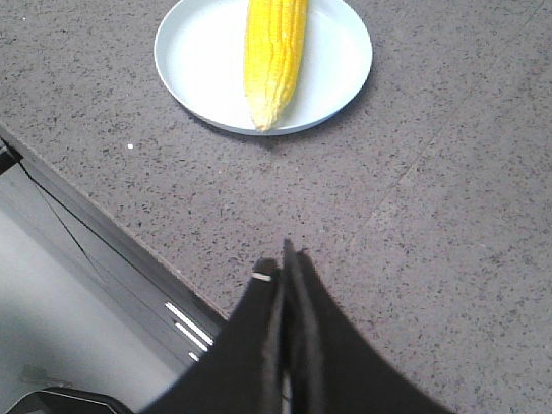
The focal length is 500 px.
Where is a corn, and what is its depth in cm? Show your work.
Location: (276, 22)
Opposite edges: (245, 43), (302, 48)
Size in pixels = √((302 - 245)² + (48 - 43)²) = 57 px
Real size ≈ 4.5 cm
Distance from the camera = focal length · real size / size in pixels = 500 · 4.5 / 57 = 39.5 cm
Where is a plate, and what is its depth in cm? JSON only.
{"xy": [199, 37], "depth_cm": 45.0}
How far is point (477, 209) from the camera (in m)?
0.366
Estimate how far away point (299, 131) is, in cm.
39.9
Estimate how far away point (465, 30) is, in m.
0.474
